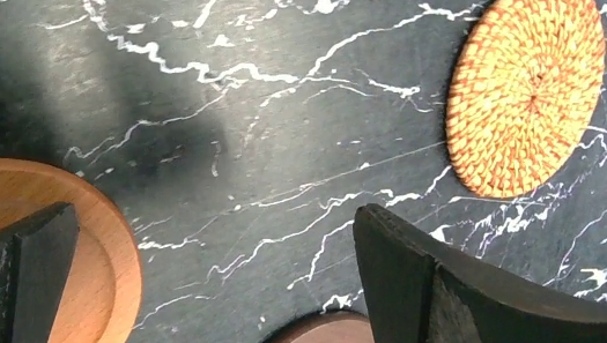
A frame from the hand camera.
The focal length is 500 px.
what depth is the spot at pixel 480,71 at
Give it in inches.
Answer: The depth is 9in.
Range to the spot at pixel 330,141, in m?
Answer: 0.20m, roughly.
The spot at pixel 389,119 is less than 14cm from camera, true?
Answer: No
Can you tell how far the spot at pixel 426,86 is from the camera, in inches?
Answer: Around 9in.
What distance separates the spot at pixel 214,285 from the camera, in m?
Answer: Depth: 0.19m.
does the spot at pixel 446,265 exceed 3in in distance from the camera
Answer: Yes
